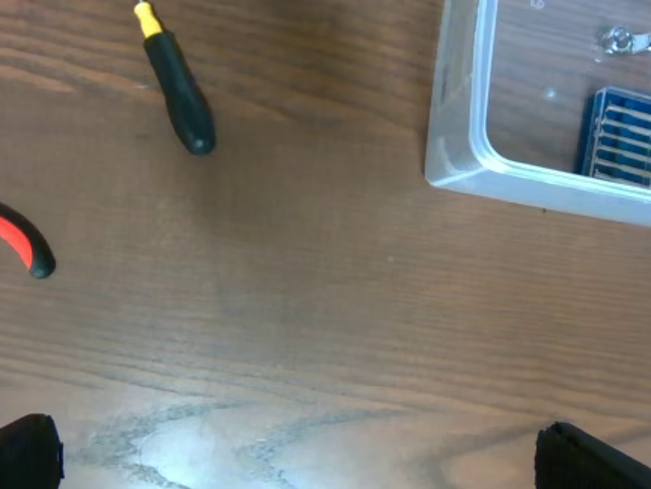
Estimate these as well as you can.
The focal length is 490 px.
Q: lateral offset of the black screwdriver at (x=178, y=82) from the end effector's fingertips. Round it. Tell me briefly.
Estimate: 7 cm left.
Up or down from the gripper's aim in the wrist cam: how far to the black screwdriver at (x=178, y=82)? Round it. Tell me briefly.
Nudge it 5 cm up.
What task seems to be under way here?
It may be putting tools away in a box, though nothing is being held so it isn't certain.
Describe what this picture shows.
A wooden tabletop seen from above, with a black and yellow screwdriver, the end of a red and black handle, and part of a clear plastic box holding a blue item and a shiny metal piece, while dark gripper tips show at the bottom corners.
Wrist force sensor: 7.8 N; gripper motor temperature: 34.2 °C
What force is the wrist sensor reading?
7.8 N
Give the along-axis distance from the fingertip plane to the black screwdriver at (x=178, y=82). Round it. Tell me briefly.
Around 25 cm to go.
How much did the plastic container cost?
The photo doesn't show its price, so I can't tell.
